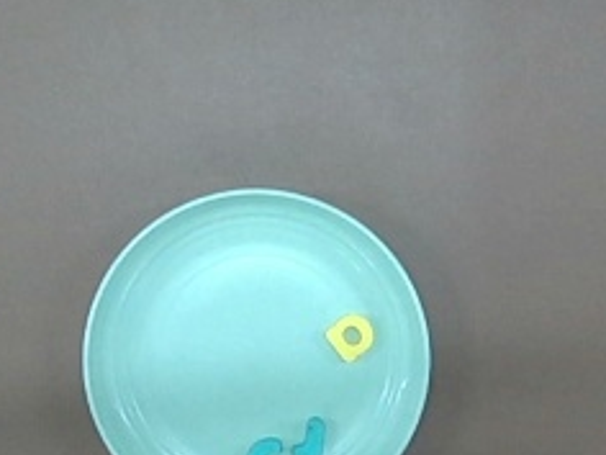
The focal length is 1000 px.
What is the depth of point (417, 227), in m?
0.592
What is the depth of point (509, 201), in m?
0.592
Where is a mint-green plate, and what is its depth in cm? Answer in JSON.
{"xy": [211, 358], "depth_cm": 59.0}
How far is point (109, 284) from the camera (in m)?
0.566
